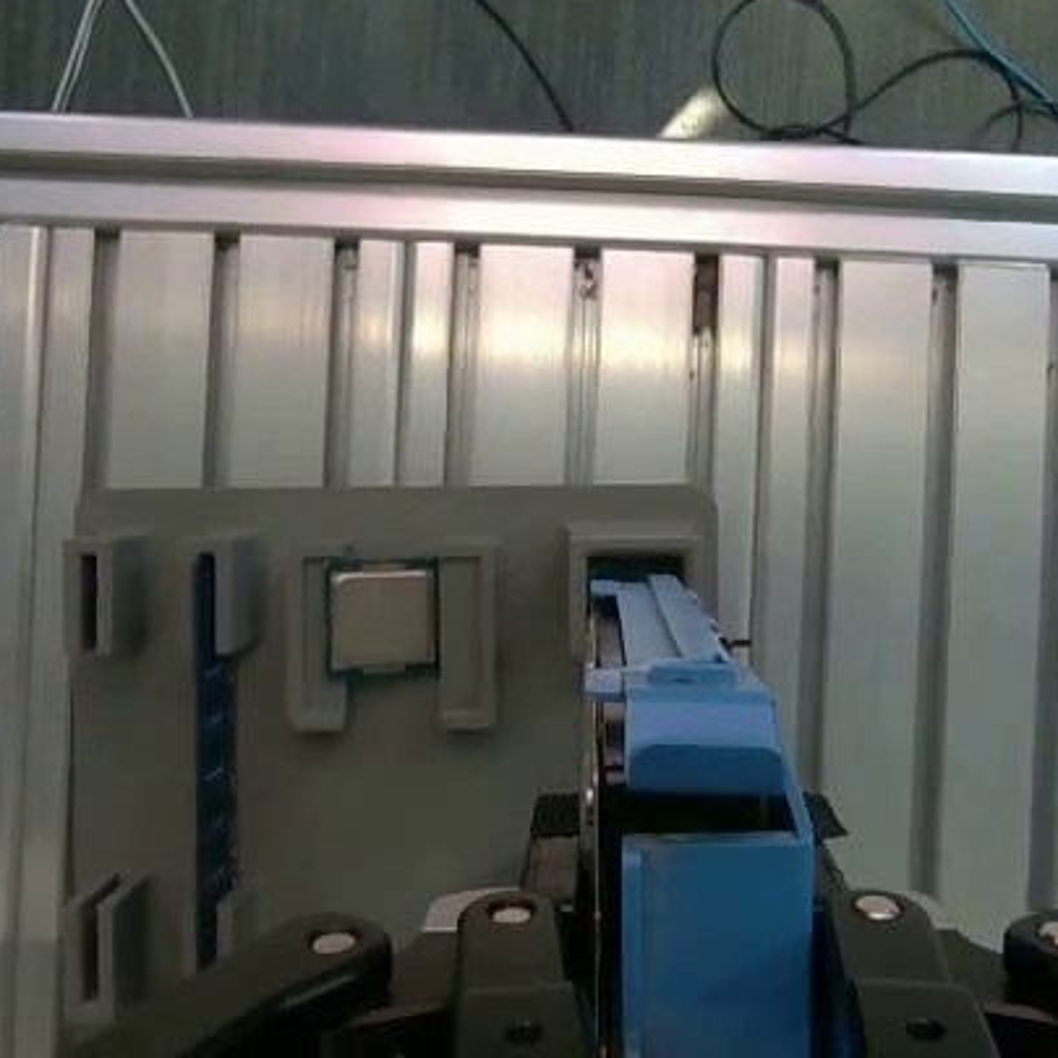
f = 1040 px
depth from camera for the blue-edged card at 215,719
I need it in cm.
31.6 centimeters
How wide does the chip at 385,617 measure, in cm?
3.2 centimeters
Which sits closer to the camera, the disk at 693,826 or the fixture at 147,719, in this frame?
the disk
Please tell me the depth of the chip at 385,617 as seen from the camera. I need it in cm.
32.4 centimeters
